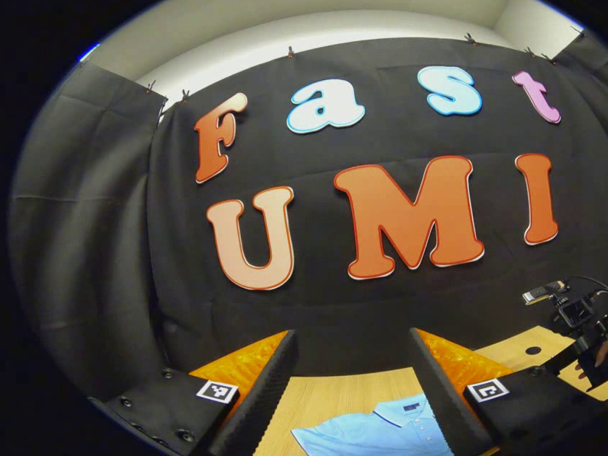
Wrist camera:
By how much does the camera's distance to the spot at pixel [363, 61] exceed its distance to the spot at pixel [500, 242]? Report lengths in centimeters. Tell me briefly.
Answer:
The spot at pixel [363, 61] sits 10.6 centimeters further back.
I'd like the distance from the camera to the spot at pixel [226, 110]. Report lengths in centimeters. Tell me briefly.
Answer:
I'd estimate 66.4 centimeters.
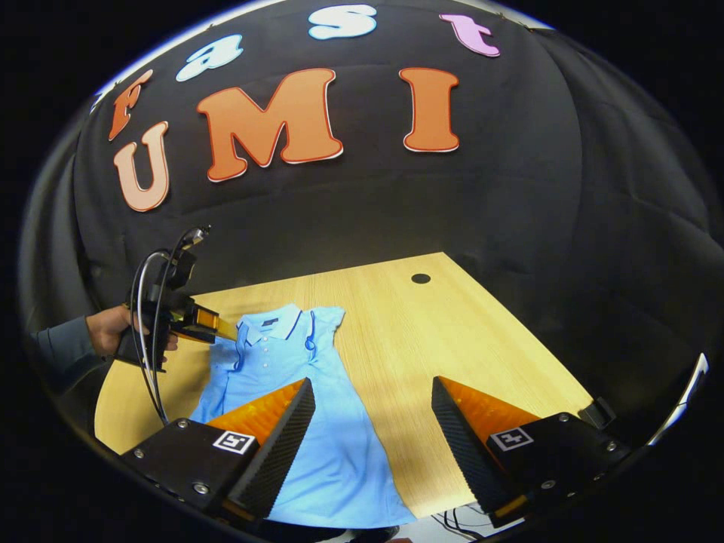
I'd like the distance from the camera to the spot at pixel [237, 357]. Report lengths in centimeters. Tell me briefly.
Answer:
I'd estimate 38.3 centimeters.
